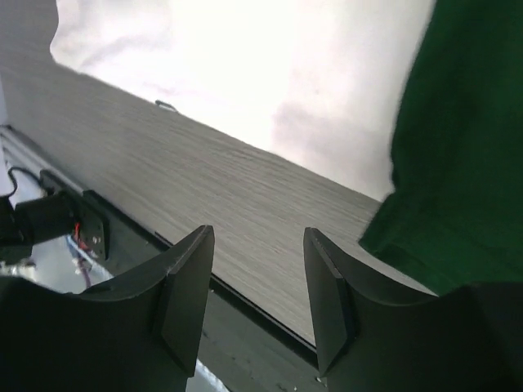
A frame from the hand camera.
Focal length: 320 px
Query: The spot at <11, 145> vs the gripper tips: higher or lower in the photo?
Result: Higher.
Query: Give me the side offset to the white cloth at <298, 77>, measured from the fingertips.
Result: Right 2.4 centimetres.
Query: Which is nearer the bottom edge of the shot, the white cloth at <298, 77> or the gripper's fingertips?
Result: The gripper's fingertips.
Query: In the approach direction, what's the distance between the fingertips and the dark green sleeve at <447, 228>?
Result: 0.7 centimetres.
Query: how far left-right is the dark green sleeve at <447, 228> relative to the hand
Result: Right 9.5 centimetres.
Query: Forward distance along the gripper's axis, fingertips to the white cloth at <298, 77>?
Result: 9.4 centimetres.
